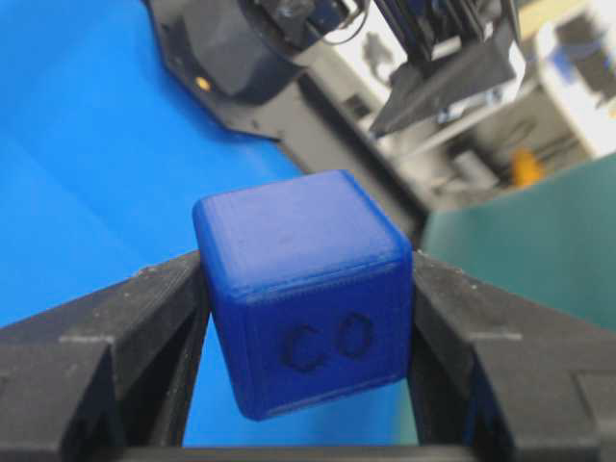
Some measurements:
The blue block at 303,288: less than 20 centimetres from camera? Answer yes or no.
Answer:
yes
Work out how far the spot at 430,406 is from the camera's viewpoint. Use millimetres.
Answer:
The camera is 129 millimetres from the spot at 430,406.
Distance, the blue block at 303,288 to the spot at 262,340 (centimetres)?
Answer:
~1.4 centimetres
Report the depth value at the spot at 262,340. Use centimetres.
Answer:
12.2 centimetres, roughly.
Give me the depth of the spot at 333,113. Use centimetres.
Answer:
79.9 centimetres, roughly.
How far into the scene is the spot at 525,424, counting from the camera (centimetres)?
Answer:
7.5 centimetres or so.
